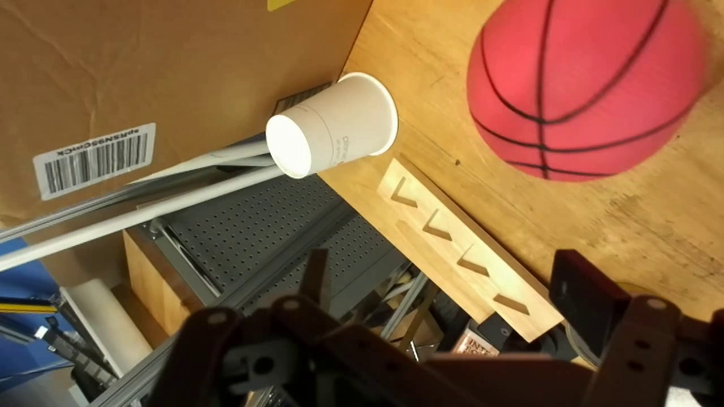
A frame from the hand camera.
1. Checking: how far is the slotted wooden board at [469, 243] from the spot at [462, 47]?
177 millimeters.
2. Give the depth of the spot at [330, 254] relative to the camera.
1164 millimeters.
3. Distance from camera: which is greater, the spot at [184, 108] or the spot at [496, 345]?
The spot at [496, 345].
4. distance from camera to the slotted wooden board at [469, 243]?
397 millimeters.
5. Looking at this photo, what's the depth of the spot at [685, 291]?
307 millimeters.
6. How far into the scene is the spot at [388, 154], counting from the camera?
443 millimeters.
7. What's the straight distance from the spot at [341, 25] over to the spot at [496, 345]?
351 millimeters.
